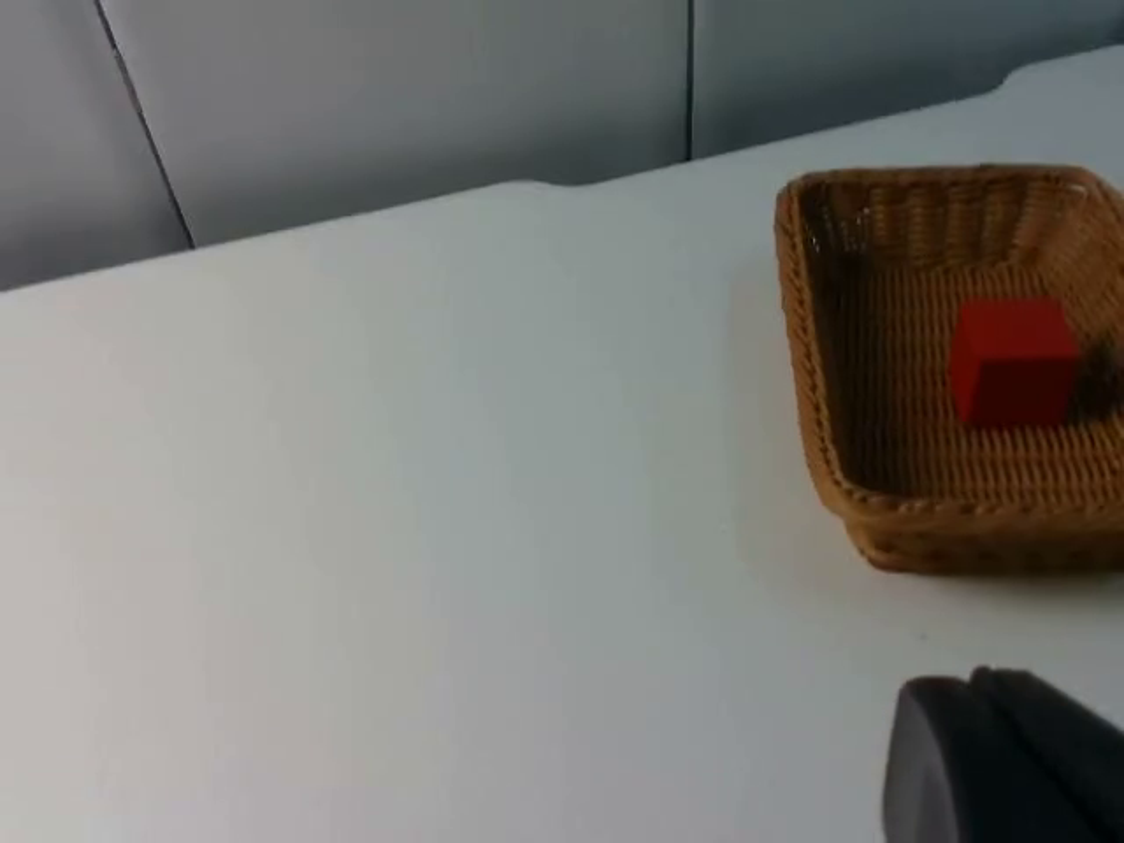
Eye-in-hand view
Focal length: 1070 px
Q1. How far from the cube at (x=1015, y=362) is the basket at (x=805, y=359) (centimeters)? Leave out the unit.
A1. 10

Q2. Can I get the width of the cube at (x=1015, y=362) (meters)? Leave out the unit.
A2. 0.07

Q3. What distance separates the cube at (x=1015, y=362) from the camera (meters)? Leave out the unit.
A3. 0.55

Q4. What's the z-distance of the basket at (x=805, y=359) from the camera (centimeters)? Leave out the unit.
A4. 56

